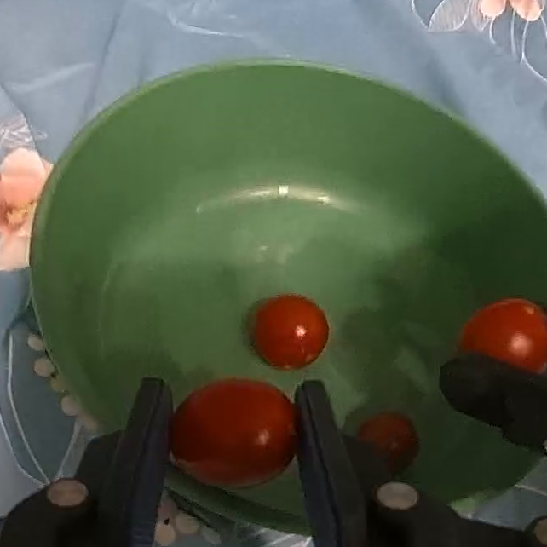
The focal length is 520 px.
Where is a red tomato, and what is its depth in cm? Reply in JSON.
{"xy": [233, 428], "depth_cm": 10.5}
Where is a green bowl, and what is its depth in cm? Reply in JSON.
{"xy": [228, 186], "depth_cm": 26.4}
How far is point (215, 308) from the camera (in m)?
0.236
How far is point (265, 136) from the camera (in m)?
0.257
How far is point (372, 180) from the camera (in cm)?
26.8
